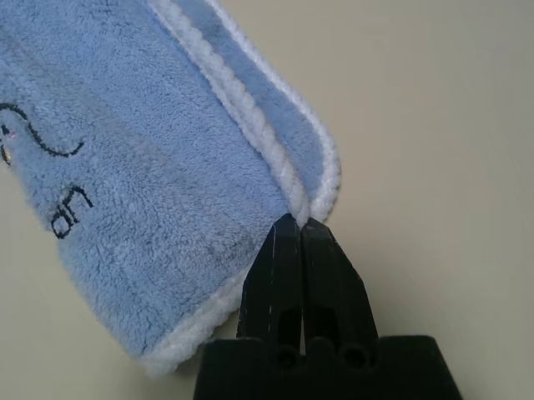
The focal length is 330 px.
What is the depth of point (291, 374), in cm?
6.1
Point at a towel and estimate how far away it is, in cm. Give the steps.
Position in the image: (158, 147)
Endpoints: (42, 225), (250, 44)
Apparent size = sqrt((250 - 42)^2 + (225 - 44)^2) = 276 px
Real size ≈ 11.4 cm
Depth = focal length * real size / apparent size = 330 * 11.4 / 276 = 13.6 cm
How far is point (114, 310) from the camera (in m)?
0.112
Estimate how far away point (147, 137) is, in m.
0.136
